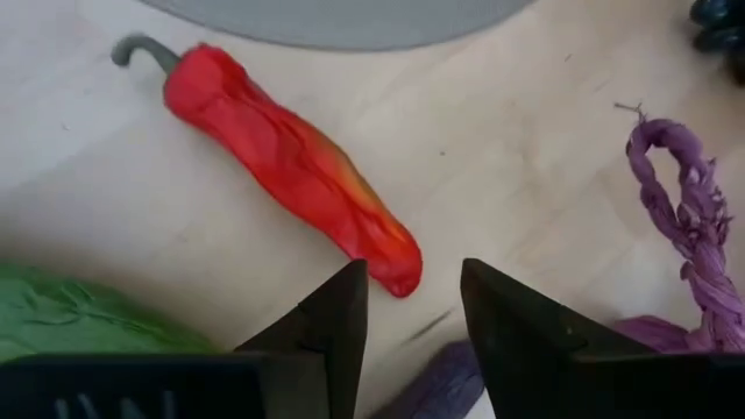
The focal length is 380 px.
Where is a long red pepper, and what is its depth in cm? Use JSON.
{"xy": [292, 164], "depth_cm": 14.2}
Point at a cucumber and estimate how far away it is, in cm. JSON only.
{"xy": [70, 314], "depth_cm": 11.6}
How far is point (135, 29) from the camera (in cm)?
15.3
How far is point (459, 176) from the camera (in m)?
0.201
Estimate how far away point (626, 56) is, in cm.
24.7
